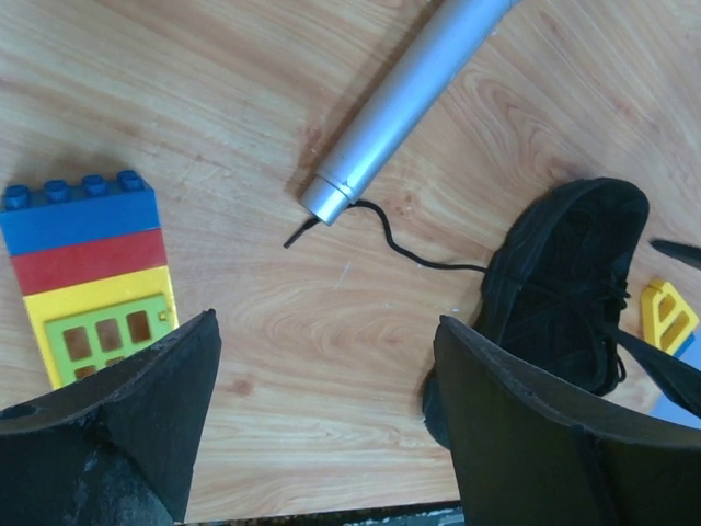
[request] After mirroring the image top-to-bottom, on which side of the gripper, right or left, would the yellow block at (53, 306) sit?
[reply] Left.
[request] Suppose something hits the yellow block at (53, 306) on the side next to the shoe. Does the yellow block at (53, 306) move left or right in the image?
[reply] Left.
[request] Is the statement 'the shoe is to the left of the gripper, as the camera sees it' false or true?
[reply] False.
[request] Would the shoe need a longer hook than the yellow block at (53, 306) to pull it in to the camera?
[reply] Yes.
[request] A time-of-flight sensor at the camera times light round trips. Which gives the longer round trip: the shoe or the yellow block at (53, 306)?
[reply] The shoe.
